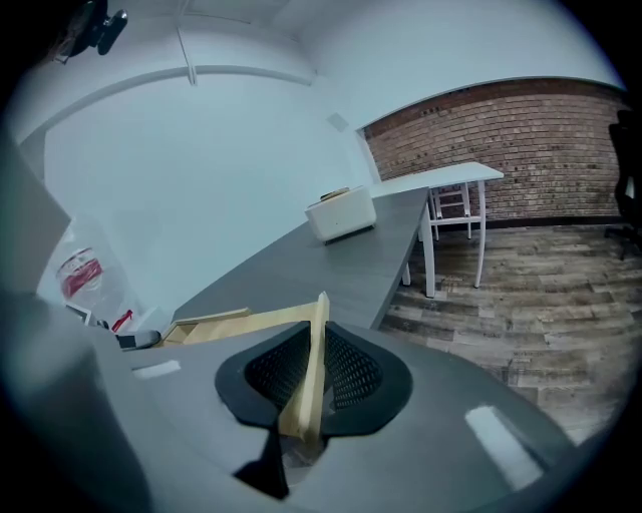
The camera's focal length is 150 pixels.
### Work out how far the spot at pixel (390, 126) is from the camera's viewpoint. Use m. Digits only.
1.222

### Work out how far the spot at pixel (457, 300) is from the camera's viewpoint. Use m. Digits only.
0.780

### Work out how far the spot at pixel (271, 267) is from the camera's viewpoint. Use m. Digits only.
0.521

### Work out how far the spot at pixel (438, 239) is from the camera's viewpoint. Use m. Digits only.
1.409

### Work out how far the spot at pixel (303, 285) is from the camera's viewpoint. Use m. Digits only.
0.329

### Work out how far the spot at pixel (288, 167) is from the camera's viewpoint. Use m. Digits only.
0.988

